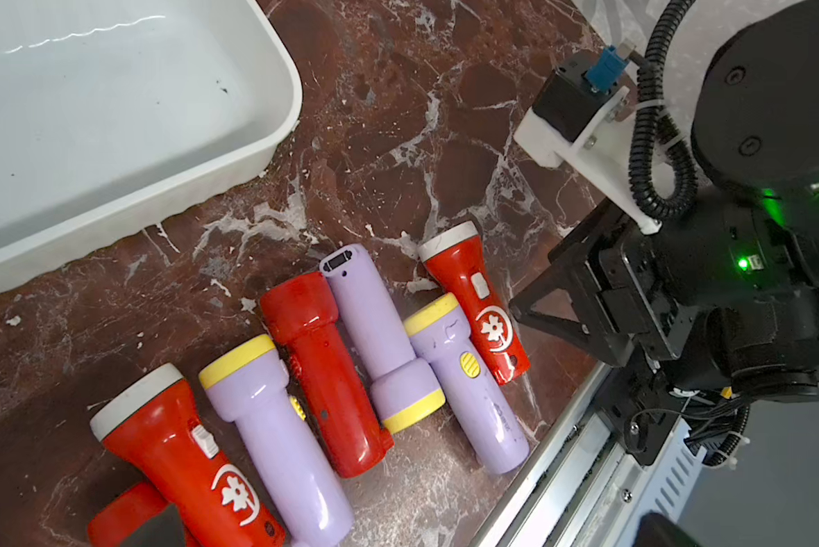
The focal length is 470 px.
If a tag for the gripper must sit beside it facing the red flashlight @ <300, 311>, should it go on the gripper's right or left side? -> left
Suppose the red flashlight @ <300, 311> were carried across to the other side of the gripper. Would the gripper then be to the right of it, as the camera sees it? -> no
